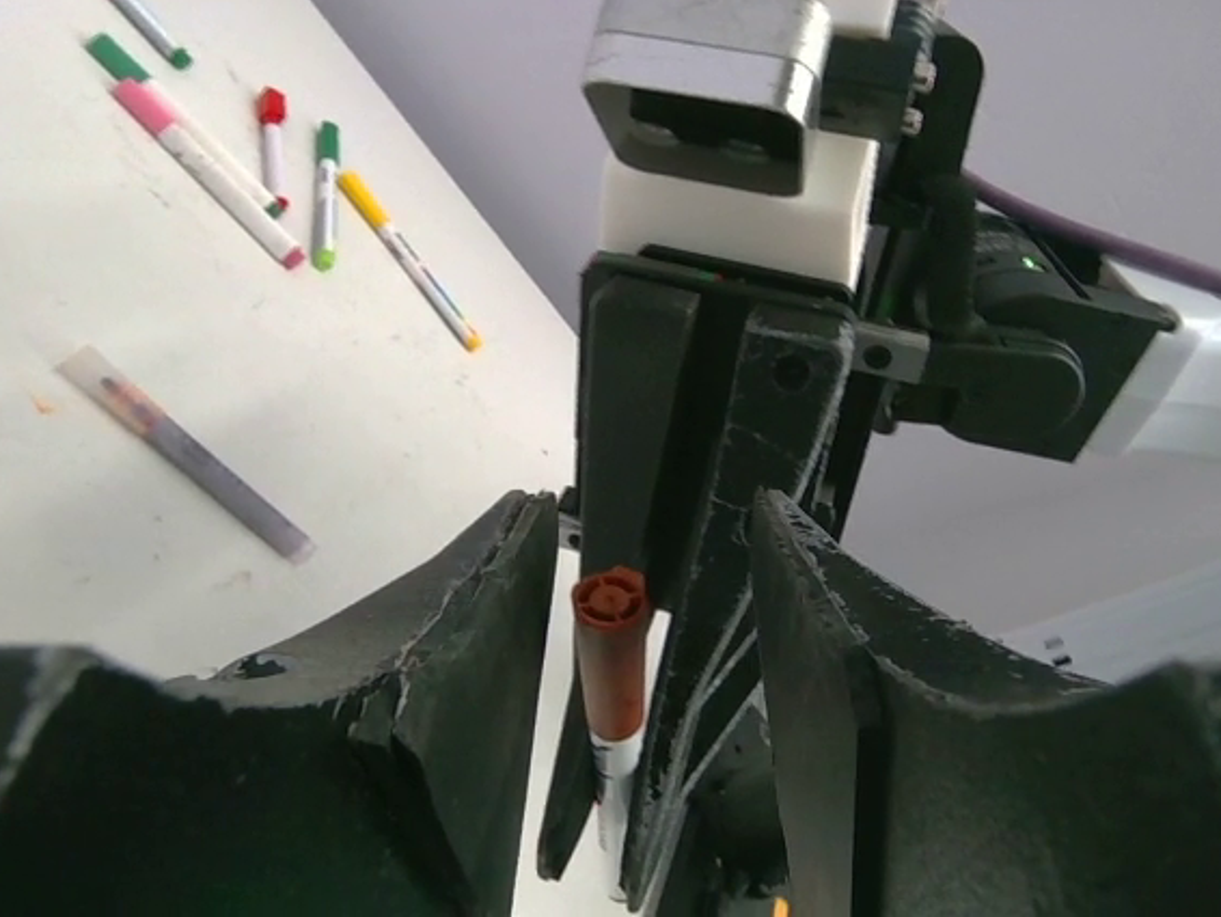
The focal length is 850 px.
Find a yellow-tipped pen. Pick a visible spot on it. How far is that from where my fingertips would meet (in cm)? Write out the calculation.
Where the fingertips would meet: at (650, 510), depth ≈ 14.9 cm
Yellow-tipped pen: at (408, 259), depth ≈ 55.0 cm
Forward = object depth - fingertip depth = 55.0 - 14.9 = 40.1 cm
Right of the fingertips ≈ -15.7 cm
Down from the fingertips ≈ -11.4 cm
Total distance = sqrt(forward^2 + right^2 + down^2) = sqrt(40.1^2 + (-15.7)^2 + (-11.4)^2) = 44.5 cm
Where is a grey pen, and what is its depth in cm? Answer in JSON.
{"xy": [186, 452], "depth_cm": 33.7}
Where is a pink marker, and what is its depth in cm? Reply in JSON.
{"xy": [208, 173], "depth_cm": 44.3}
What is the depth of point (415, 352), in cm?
50.7
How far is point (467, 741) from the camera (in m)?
0.085
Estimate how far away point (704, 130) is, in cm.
15.3
